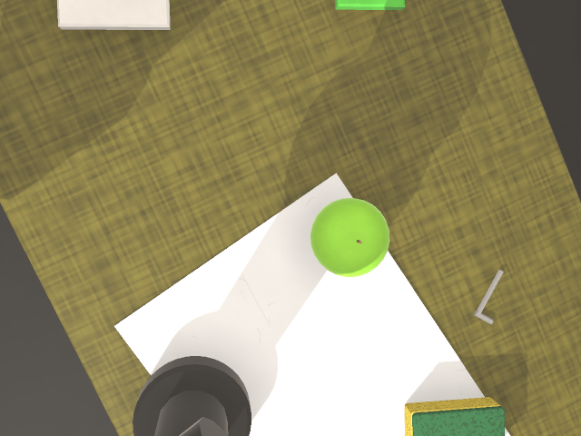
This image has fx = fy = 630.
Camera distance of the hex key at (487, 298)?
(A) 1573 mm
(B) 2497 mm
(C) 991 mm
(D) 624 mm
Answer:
D
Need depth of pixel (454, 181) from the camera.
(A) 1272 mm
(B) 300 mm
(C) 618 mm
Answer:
C
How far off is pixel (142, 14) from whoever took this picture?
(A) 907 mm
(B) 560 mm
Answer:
B
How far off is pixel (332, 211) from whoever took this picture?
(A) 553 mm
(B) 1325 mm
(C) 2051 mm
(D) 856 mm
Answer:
A
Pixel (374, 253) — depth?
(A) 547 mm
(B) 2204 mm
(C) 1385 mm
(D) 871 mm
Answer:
A
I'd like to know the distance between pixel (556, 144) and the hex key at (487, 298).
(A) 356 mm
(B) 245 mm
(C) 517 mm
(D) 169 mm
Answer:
D
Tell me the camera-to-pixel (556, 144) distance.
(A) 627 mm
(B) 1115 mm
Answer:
A
